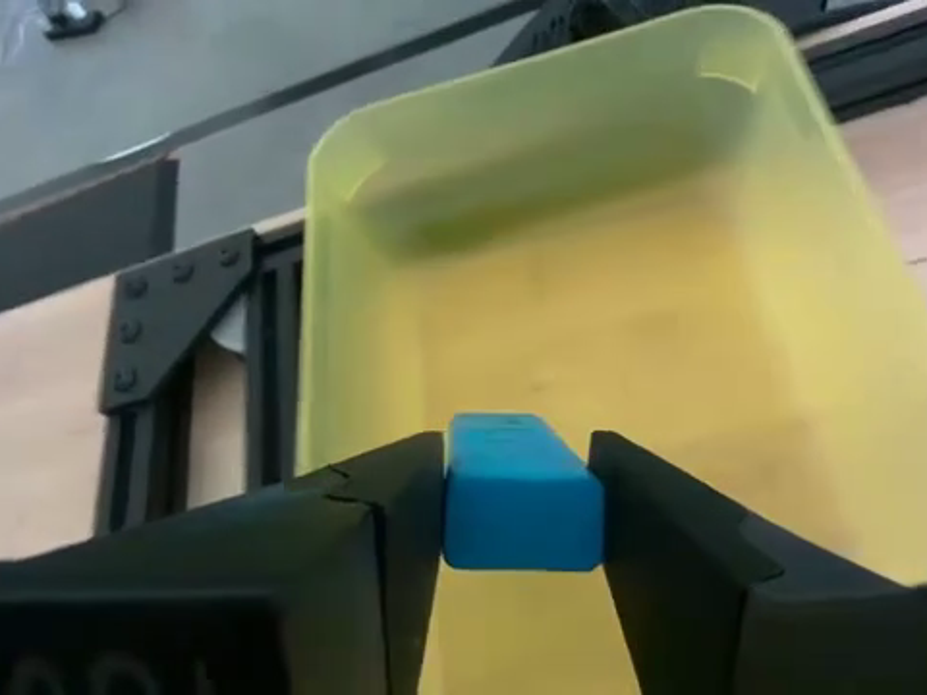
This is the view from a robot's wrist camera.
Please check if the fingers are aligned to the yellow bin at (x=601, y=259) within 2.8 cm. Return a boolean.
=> false
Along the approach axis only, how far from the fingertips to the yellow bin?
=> 12.0 cm
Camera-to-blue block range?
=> 8.8 cm
